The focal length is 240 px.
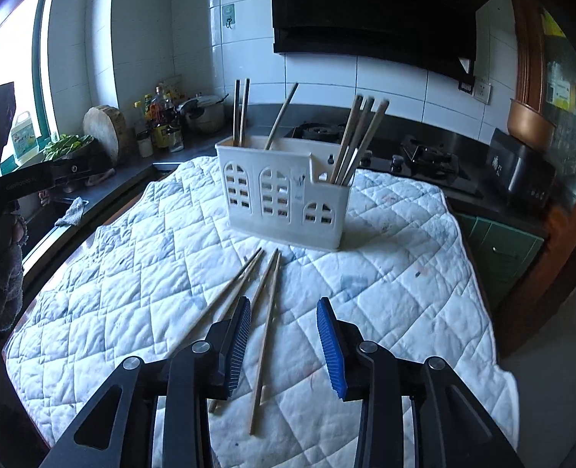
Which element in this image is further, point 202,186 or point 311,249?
point 202,186

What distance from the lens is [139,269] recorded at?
12.52 inches

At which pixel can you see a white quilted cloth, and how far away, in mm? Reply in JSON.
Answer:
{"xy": [129, 291], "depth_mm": 281}

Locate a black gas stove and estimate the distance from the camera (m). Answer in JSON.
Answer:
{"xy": [427, 157], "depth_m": 0.717}

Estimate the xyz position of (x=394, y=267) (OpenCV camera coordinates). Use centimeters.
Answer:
(15.7, 4.8, 32.0)

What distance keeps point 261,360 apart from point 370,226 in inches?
11.42

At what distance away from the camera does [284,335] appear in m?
0.242

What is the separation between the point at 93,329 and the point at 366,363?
1.126 ft

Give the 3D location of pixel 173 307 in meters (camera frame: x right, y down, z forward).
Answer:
(-0.147, 0.092, 0.264)

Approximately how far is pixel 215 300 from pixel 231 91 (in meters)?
1.146

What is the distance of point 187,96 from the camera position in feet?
3.582

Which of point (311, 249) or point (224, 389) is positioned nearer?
point (224, 389)

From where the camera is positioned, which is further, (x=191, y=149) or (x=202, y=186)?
(x=191, y=149)

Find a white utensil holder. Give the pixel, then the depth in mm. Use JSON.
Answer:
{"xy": [286, 199], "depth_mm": 316}

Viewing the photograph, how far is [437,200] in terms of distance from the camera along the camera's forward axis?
0.473 m

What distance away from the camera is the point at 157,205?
47.0cm

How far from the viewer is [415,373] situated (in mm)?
61

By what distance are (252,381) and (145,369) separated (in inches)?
6.75

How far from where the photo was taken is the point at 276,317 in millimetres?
261

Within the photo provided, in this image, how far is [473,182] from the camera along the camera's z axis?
0.655 meters
